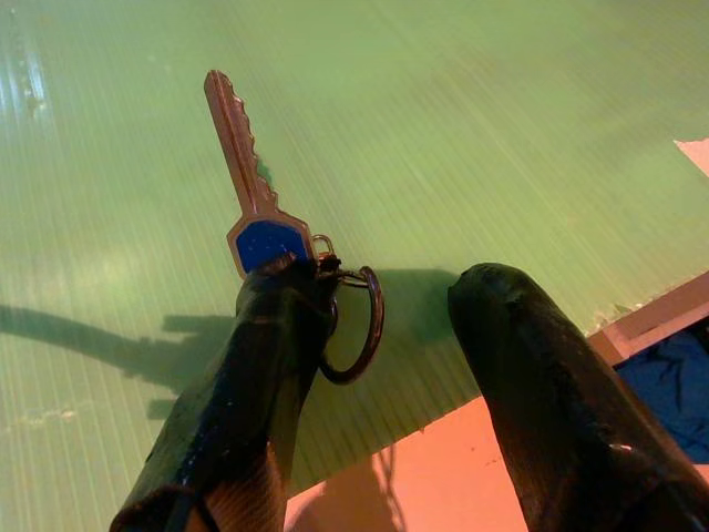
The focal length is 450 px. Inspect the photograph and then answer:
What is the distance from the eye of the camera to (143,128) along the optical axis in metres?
0.144

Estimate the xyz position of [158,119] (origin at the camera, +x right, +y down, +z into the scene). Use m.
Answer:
(-0.064, -0.046, 0.146)

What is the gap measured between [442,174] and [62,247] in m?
0.108

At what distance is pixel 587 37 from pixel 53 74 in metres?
0.173

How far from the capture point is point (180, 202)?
0.423 ft

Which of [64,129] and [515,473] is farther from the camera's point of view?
[64,129]

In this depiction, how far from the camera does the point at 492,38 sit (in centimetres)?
14.1

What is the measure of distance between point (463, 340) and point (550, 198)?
0.057 m

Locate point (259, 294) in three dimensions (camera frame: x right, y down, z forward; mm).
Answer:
(-18, 6, 84)

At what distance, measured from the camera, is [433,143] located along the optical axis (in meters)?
0.137

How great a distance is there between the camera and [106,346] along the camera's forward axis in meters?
0.110

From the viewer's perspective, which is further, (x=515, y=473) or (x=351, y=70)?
(x=351, y=70)

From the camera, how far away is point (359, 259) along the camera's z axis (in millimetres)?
114

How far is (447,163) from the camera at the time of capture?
0.133 metres

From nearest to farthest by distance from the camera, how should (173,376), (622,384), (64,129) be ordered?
(622,384) < (173,376) < (64,129)

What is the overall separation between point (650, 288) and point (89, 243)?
0.469ft

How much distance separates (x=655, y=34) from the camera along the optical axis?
142mm
